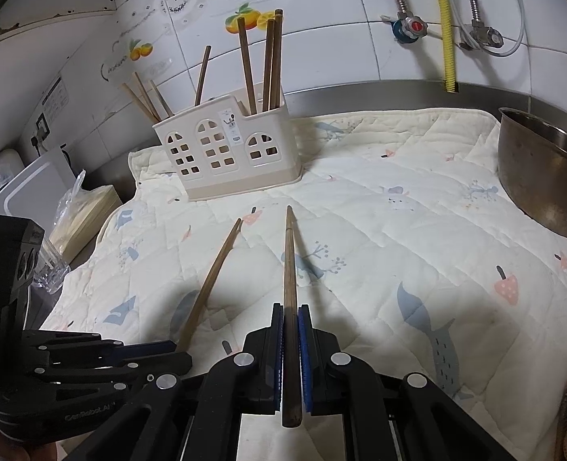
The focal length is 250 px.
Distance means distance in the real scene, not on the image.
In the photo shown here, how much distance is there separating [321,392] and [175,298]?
0.19 metres

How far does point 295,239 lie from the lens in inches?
9.47

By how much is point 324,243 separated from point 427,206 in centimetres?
12.0

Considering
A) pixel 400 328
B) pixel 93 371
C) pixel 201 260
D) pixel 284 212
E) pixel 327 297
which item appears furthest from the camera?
pixel 284 212

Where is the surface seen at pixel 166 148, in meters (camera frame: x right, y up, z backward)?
(-0.179, 0.128, -0.337)

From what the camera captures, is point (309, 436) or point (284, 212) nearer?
point (309, 436)

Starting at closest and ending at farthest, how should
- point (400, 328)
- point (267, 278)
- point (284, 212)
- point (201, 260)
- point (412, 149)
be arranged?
point (400, 328), point (267, 278), point (201, 260), point (284, 212), point (412, 149)

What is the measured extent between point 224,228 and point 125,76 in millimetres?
454

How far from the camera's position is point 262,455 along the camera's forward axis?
0.09 metres

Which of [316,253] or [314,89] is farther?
[314,89]

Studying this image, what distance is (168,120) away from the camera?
0.30 m

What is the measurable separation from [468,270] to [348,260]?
0.10 meters

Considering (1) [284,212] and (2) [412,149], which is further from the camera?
(2) [412,149]

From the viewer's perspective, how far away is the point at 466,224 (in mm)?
192

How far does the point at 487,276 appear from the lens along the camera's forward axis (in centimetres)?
14.2

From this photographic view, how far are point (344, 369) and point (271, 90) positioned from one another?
0.28m

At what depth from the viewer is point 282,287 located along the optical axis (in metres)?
0.20

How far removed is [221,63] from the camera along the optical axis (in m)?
0.37

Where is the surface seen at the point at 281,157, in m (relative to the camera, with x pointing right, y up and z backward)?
(-0.003, 0.097, -0.320)

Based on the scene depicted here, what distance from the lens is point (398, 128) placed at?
34.1 centimetres

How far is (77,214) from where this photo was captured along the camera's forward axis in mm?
442

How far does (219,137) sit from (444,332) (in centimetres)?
32.4

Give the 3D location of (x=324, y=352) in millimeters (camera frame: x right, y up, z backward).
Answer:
(15, -43, -80)
